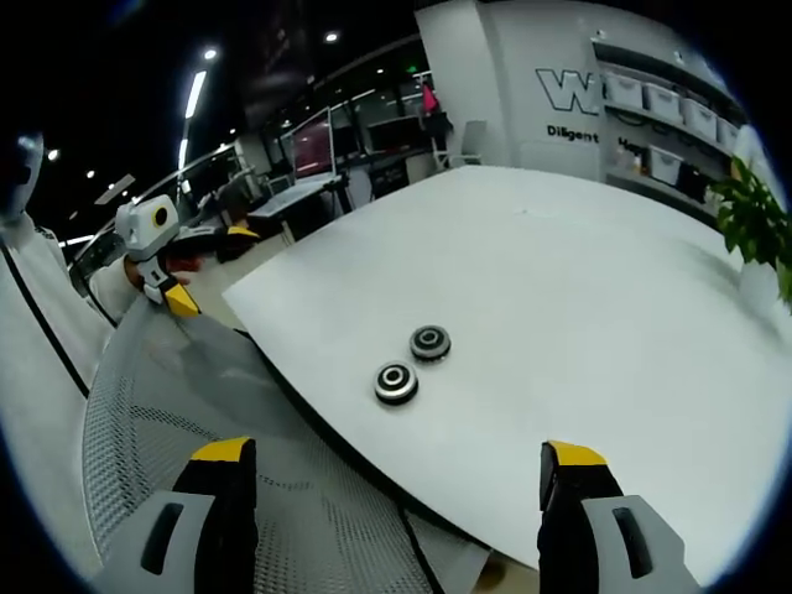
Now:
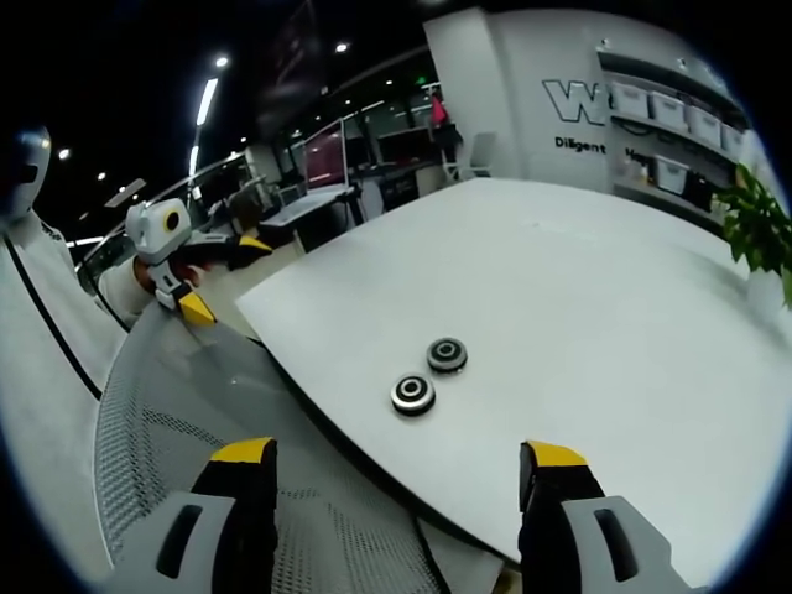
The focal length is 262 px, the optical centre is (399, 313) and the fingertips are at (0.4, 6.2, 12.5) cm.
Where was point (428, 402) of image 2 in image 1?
[411, 390]
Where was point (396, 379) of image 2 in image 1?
[378, 367]
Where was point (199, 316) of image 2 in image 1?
[185, 308]
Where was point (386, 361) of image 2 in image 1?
[369, 350]
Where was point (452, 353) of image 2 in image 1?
[435, 340]
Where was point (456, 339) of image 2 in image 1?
[439, 327]
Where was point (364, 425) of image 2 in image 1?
[348, 416]
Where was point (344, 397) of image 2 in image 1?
[328, 387]
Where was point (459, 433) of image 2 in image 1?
[443, 423]
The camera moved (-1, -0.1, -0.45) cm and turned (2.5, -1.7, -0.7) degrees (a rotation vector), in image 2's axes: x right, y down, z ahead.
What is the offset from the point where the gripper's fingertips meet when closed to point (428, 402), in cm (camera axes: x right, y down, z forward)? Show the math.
Match in image 1: (411, 390)
Lens distortion: too large to triangulate
Estimated depth: about 23.0 cm
Right of the camera: about 2.7 cm
Down from the camera: about 8.1 cm
Offset = (right, down, depth) - fingertips = (2.7, 8.1, 23.0) - (0.4, 6.2, 12.5) = (2.3, 1.9, 10.5) cm
Would closing now pinch that exact spot? no
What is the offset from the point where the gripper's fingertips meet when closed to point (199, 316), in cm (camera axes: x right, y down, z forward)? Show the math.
Match in image 1: (185, 308)
Lens distortion: too large to triangulate
Estimated depth: about 20.6 cm
Right of the camera: about -19.9 cm
Down from the camera: about 0.3 cm
Offset = (right, down, depth) - fingertips = (-19.9, 0.3, 20.6) - (0.4, 6.2, 12.5) = (-20.3, -5.9, 8.1) cm
Would closing now pinch that exact spot? no
